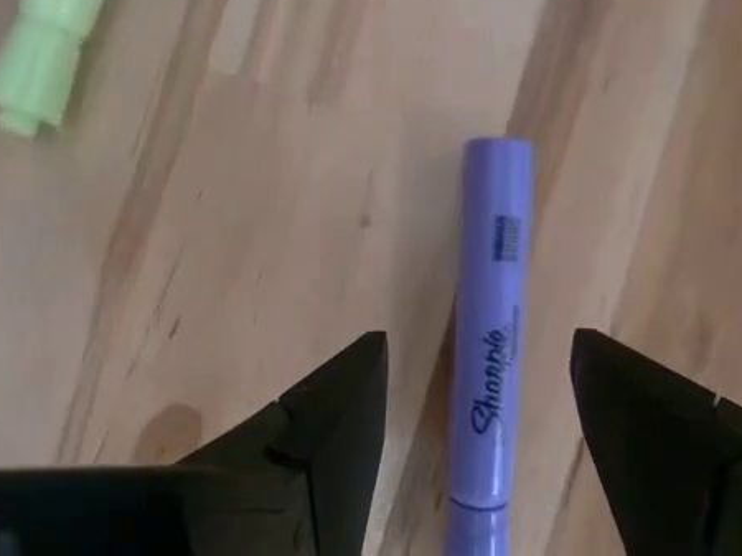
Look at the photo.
In an unmirrored copy of the camera image, which side of the purple marker @ (497, 174) would the green marker @ (35, 63) appear on: left or right?

Left

Suppose the purple marker @ (497, 174) leans over sideways onto the green marker @ (35, 63). Which side of the purple marker @ (497, 174) should be propped, left or right, camera's view?

Left

